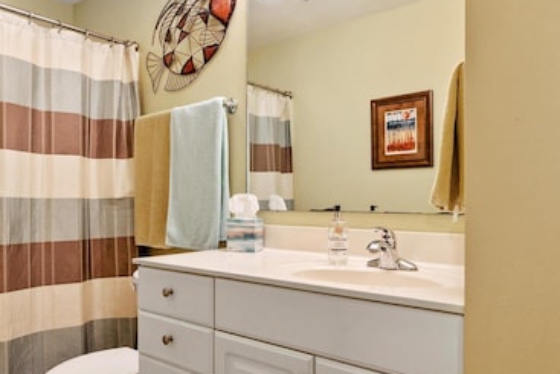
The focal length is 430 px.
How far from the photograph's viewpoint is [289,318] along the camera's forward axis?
42.0 inches

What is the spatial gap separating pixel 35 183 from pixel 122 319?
80 centimetres

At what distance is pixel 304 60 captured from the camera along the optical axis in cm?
167

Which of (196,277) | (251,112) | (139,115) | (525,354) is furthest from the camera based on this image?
(139,115)

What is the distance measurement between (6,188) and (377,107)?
1539 mm

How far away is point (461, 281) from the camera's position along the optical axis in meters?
1.18

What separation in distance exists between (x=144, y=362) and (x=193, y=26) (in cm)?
147

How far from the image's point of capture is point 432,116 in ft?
4.56

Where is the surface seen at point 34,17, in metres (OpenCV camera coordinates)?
(-1.11, -0.76, 1.88)

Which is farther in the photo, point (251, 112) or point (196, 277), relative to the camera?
point (251, 112)

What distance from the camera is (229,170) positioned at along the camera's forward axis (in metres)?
1.88

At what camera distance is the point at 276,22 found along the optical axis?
1745 millimetres

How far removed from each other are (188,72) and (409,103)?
1.07 metres

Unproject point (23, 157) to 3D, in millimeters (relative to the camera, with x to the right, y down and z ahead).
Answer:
(-1135, -127, 1823)

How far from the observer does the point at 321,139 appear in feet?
5.35

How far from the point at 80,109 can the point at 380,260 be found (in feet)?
5.08

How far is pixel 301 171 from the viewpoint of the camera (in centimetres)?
169

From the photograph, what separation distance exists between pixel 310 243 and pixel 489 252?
883mm

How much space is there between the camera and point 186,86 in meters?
2.05

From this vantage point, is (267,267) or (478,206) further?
(267,267)

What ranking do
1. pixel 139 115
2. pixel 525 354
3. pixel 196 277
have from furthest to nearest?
pixel 139 115, pixel 196 277, pixel 525 354

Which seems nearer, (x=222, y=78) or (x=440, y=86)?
(x=440, y=86)

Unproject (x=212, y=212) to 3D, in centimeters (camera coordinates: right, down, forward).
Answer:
(-28, 11, 177)
